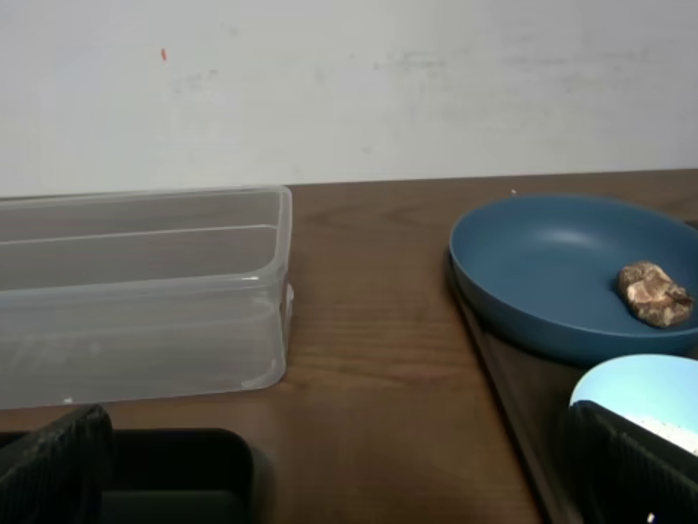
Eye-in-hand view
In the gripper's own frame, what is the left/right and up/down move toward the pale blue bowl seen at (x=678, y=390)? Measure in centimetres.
right: 18.6 centimetres, down: 10.3 centimetres
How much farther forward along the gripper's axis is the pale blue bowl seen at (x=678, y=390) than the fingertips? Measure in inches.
5.1 inches
